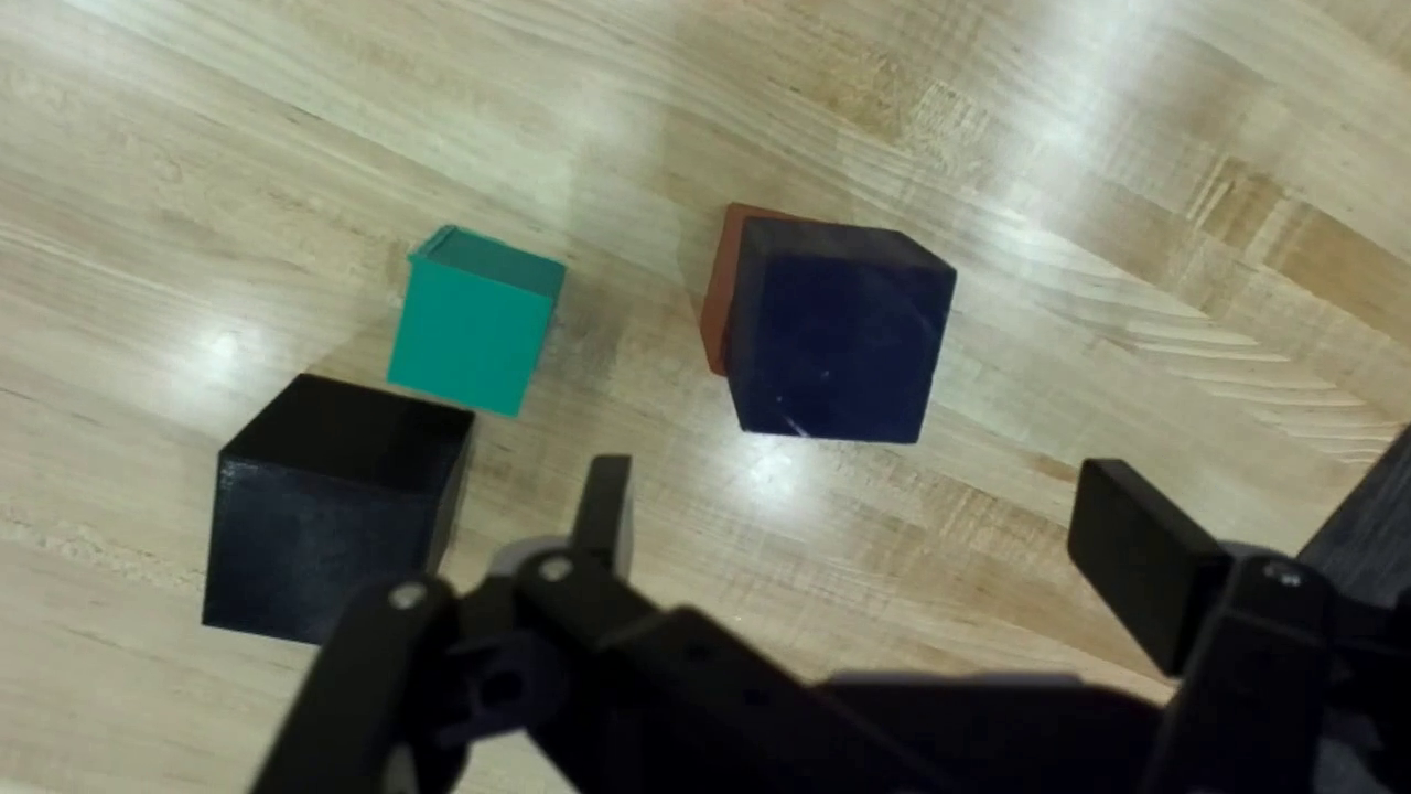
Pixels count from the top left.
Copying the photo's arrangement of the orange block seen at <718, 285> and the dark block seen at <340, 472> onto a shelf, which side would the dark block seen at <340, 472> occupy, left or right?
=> left
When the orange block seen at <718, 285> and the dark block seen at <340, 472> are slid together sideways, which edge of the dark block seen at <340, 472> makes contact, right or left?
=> right
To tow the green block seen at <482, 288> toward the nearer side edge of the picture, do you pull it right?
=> no
